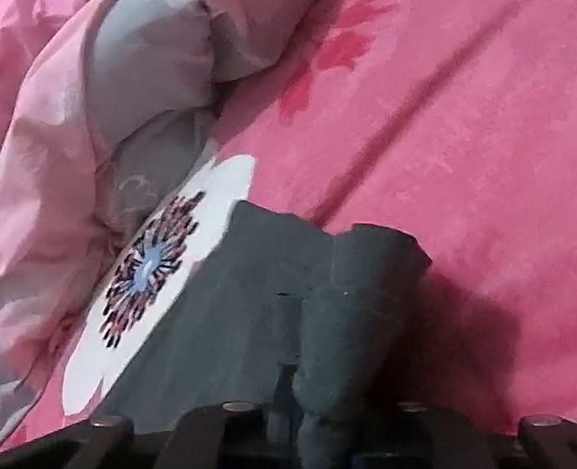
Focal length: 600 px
Between the point at (321, 1) and the point at (523, 284), the one that comes first in depth is the point at (523, 284).
The distance from the camera to the point at (259, 195) comes out to 0.327 metres.
The z-distance from the camera to the point at (23, 268) is 0.475 metres.
The distance from the camera to the point at (484, 145) comes out to 0.188 metres.
The point at (294, 199) sits 0.280 metres from the camera.
From the point at (294, 199) to the point at (321, 1) it is 0.259 metres.
